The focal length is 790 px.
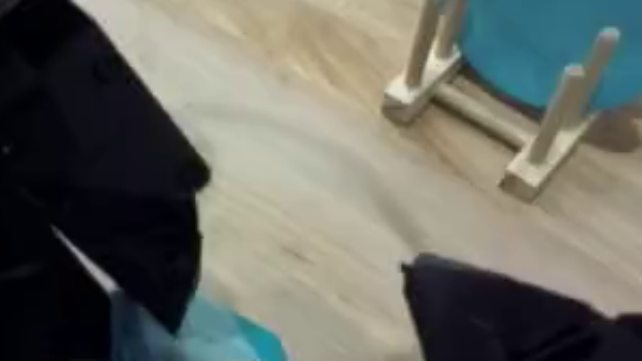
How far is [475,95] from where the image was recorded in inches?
15.79

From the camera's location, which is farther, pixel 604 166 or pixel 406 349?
pixel 604 166

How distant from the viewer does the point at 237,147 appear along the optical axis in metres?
0.38

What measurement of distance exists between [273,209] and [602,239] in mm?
144

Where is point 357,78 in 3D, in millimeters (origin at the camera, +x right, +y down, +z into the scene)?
(18, -52, 409)

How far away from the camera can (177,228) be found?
0.21 metres

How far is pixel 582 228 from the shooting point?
364 mm

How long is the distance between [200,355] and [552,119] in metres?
0.18

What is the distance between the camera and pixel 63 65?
0.18m

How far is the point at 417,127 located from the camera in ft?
1.29

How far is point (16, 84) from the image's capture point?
0.528 ft

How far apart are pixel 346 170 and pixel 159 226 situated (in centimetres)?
17.6

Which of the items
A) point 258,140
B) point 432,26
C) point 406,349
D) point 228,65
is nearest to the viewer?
point 406,349

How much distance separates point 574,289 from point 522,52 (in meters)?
0.11

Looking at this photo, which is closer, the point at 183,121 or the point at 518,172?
the point at 518,172

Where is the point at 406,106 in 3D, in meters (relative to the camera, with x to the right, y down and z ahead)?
(0.039, -0.035, 0.381)

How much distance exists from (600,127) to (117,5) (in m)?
0.26

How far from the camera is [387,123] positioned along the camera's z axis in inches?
15.49

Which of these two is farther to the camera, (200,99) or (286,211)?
(200,99)

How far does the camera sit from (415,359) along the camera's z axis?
1.061ft

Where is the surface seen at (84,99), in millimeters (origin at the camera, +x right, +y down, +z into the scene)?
(-56, -19, 182)

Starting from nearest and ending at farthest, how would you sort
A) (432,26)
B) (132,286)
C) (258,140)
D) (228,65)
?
1. (132,286)
2. (432,26)
3. (258,140)
4. (228,65)

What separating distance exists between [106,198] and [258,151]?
18.7cm
